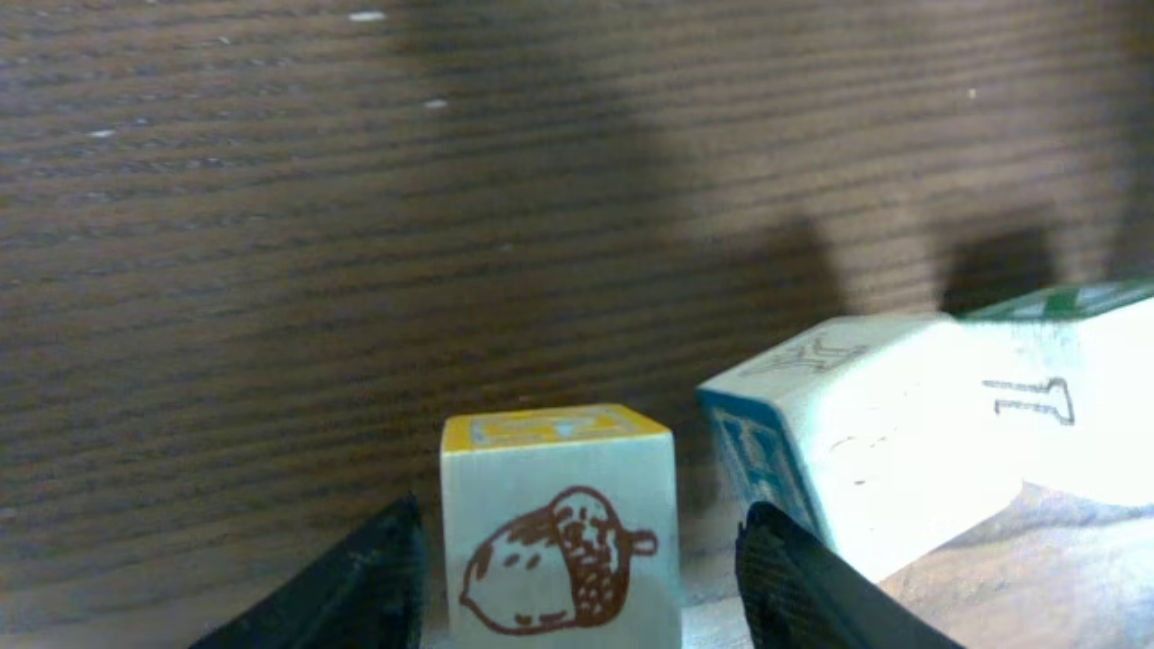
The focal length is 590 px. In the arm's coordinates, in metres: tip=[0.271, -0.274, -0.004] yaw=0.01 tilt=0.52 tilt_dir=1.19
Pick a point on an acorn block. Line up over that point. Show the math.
Acorn block: pixel (561, 530)
Where the gripper would land: (575, 532)
Offset right in the image: about -0.007 m
Offset up in the image: about 0.008 m
Image right, in the arm's axes = (cos(yaw), sin(yaw)) = (cos(0.01), sin(0.01)) = (1.000, 0.010)
Image up, in the arm's axes = (-sin(yaw), cos(yaw)) = (-0.010, 1.000)
Move = offset right * image right + offset up * image up = -0.007 * (1.000, 0.010) + 0.008 * (-0.010, 1.000) = (-0.007, 0.008) m
New position = tip + move = (0.271, -0.274) + (-0.007, 0.008) = (0.264, -0.266) m
Length of the move = sqrt((-0.007)^2 + 0.008^2) = 0.011 m
Lined up to begin with (within 0.02 m)? 0.011 < 0.02, so yes
